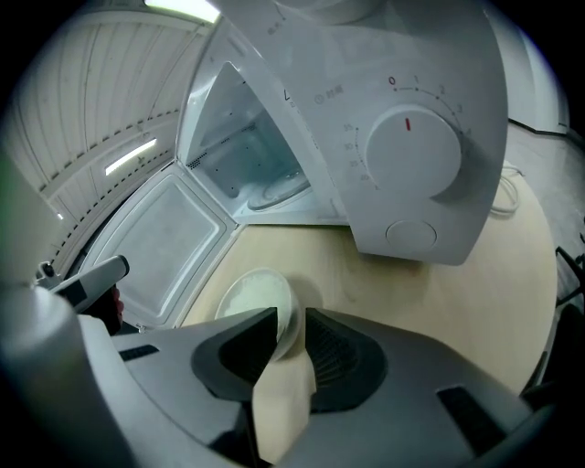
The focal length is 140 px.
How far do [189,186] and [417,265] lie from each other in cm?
42.7

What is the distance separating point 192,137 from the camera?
165 millimetres

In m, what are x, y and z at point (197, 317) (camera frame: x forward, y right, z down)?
(0.235, -0.195, 0.167)

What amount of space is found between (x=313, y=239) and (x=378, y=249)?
11.0cm

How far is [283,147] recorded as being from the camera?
0.398 meters

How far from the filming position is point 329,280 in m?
0.151

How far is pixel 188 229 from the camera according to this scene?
0.934 feet

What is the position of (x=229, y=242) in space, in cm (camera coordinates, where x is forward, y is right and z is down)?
(35.2, -16.3, 1.1)

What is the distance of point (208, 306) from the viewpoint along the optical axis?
0.242 metres

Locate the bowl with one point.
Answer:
(247, 296)

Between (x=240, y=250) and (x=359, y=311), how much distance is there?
0.911 feet

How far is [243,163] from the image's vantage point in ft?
1.210

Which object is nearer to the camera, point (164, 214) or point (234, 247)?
point (164, 214)

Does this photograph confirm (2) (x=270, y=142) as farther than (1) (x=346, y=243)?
Yes

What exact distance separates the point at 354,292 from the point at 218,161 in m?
0.406

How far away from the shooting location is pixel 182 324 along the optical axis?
24.0 centimetres

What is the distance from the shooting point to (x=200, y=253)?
0.302m

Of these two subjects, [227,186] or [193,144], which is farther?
[227,186]
